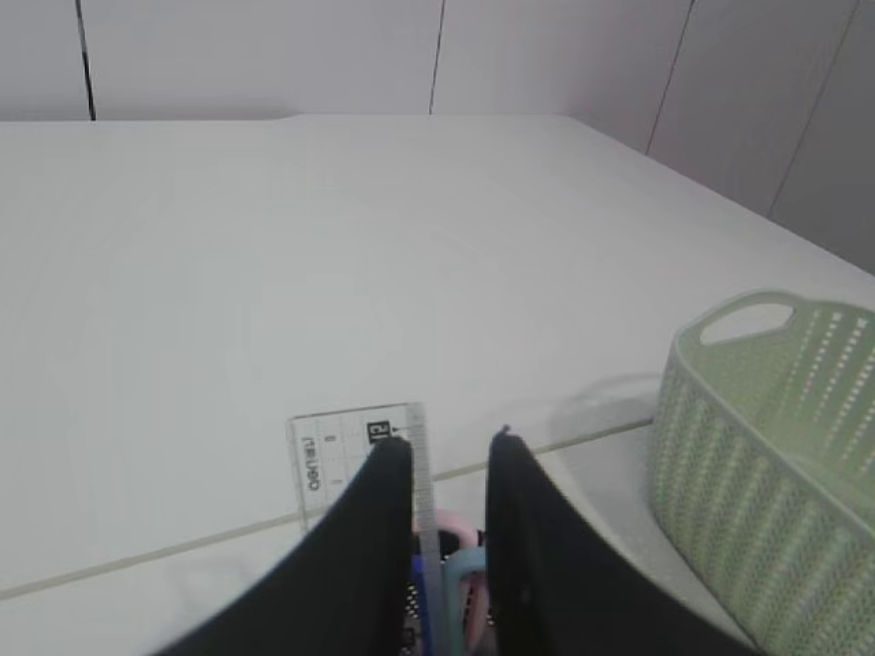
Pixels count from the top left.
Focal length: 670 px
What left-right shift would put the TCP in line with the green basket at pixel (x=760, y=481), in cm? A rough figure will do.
12 centimetres to the right
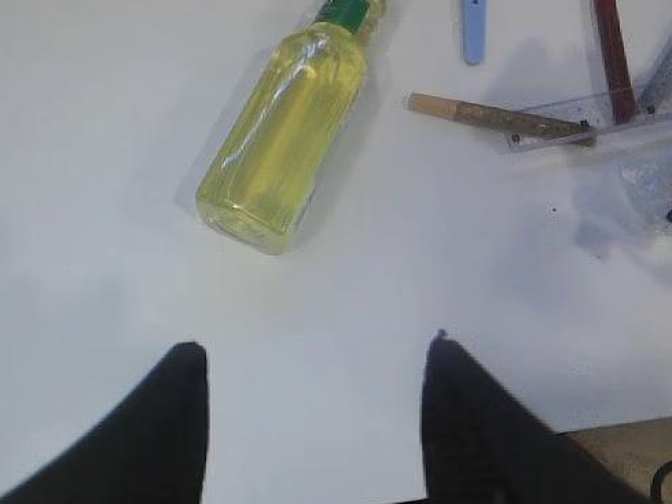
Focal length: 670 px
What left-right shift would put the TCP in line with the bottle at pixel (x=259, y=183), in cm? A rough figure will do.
3 centimetres to the left
